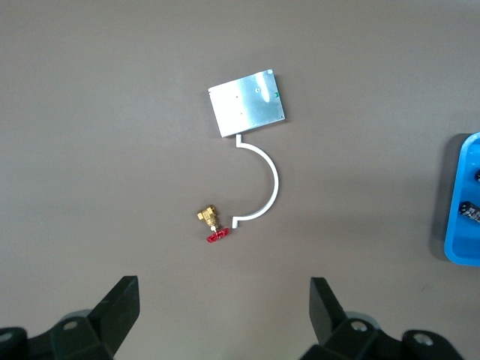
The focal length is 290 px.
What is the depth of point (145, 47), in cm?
60.8
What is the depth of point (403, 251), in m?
0.61
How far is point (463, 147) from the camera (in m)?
0.54
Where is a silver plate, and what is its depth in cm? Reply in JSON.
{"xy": [245, 103], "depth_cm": 56.8}
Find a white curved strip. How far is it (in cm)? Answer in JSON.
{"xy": [241, 144], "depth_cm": 59.9}
